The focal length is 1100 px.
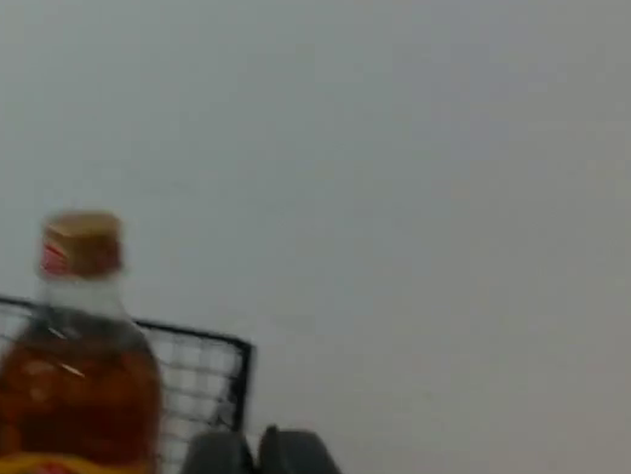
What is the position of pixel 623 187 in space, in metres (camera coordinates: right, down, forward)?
(0.147, -0.024, 0.543)

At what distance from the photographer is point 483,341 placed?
58.4 cm

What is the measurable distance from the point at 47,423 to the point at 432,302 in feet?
0.771

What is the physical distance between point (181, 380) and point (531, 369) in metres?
0.197

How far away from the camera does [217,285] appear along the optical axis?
0.610m

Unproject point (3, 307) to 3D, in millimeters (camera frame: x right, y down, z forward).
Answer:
(-188, 42, 649)

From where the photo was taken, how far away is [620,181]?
542mm

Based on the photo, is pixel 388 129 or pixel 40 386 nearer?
pixel 40 386

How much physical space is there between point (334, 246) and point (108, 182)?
0.132 meters

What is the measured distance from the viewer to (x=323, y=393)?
2.027ft

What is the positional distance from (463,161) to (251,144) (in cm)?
11.1

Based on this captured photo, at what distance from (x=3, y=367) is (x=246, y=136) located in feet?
0.675

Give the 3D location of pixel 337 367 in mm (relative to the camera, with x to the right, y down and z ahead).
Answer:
(12, 72, 610)

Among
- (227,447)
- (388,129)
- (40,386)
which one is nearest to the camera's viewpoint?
(227,447)

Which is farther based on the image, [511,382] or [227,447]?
[511,382]

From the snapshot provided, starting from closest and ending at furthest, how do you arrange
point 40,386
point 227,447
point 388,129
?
point 227,447 → point 40,386 → point 388,129

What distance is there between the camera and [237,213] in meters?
0.594

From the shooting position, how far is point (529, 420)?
1.952 feet

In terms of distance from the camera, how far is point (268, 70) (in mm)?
567

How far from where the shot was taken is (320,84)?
56.3 centimetres

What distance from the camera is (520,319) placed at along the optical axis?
576mm

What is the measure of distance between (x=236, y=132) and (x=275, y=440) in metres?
0.478

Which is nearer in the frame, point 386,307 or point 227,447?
point 227,447
